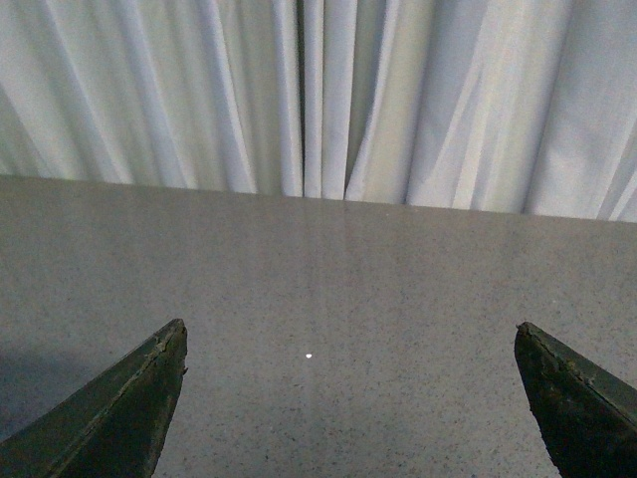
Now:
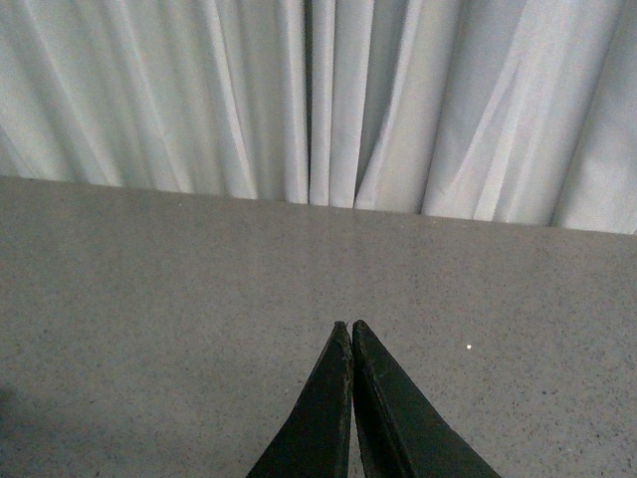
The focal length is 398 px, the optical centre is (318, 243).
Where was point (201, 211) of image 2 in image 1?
[205, 204]
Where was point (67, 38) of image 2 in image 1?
[87, 49]
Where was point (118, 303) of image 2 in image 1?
[132, 277]
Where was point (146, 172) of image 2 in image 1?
[155, 170]
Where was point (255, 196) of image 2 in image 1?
[254, 191]
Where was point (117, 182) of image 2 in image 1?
[129, 180]
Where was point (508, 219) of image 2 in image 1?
[483, 207]
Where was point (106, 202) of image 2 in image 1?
[119, 197]
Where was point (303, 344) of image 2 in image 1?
[294, 308]
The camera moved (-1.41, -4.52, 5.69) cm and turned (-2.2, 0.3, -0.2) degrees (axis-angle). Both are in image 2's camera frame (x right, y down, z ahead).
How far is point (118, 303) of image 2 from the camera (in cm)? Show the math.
Match in image 1: (132, 277)
Lens distortion: small
Without the rotation = (132, 277) rotated by (2.2, -0.3, 0.2) degrees = (130, 261)
Disparity in y = 261 - 303 = -42 px
Pixels from centre = 261 - 243 = 18 px
Depth = (focal length * move down - pixels from centre * move ahead) / disparity = (398 * (-4.52) - 18 * 5.69) / (-42) = (-1798.96 - 102.42) / (-42) = -1901.38 / (-42) = 45.3 cm
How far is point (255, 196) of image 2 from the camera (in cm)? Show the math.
Match in image 1: (254, 191)
Lens distortion: small
Without the rotation = (254, 191) rotated by (2.2, -0.3, 0.2) degrees = (252, 175)
Disparity in y = 175 - 196 = -21 px
Pixels from centre = 175 - 243 = -68 px
Depth = (focal length * move down - pixels from centre * move ahead) / disparity = (398 * (-4.52) - (-68) * 5.69) / (-21) = (-1798.96 - (-386.92)) / (-21) = -1412.04 / (-21) = 67.2 cm
